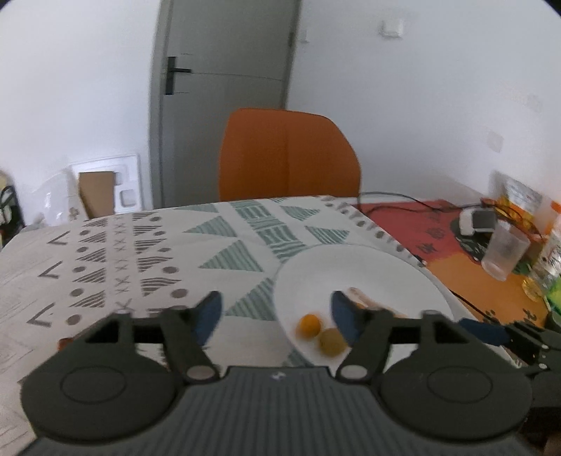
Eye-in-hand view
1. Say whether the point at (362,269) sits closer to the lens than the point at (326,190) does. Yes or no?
Yes
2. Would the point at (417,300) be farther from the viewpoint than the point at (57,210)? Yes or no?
No
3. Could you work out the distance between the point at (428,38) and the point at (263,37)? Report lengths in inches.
I get 40.6 inches.
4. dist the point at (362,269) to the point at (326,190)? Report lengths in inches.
~20.7 inches
